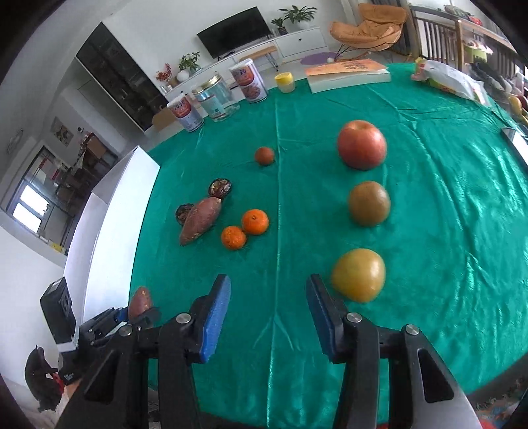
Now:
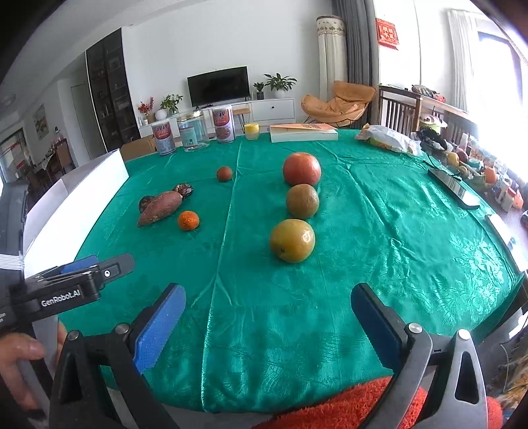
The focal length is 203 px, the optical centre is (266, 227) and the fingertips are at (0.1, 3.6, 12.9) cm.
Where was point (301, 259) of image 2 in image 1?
[369, 299]
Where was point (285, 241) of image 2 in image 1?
[352, 284]
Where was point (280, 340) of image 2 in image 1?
[337, 383]
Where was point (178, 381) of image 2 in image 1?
[248, 411]
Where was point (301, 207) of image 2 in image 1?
[368, 217]
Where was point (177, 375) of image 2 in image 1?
[247, 407]
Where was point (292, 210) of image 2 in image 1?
[358, 220]
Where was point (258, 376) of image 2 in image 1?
[314, 414]
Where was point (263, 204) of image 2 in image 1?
[319, 201]
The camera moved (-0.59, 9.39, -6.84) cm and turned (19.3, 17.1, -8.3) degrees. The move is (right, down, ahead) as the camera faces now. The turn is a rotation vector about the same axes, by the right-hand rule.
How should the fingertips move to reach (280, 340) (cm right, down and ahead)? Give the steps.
In image 1: (337, 383)
Lens distortion: too large to triangulate
Estimated depth ≈ 16.2 cm
Right of the camera ≈ 1.3 cm
Down from the camera ≈ 10.1 cm
From the fingertips = (right, down, depth) - fingertips = (1.3, 10.1, 16.2) - (0.1, 3.6, 12.9) = (1.2, 6.5, 3.3) cm
Would the fingertips close on that exact spot? no
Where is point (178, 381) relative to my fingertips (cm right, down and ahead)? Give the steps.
In image 1: (248, 411)
Lens distortion: too large to triangulate
Estimated depth ≈ 13.1 cm
Right of the camera ≈ -8.0 cm
Down from the camera ≈ 13.9 cm
From the fingertips = (right, down, depth) - fingertips = (-8.0, 13.9, 13.1) - (0.1, 3.6, 12.9) = (-8.1, 10.3, 0.2) cm
Would the fingertips close on that exact spot? no
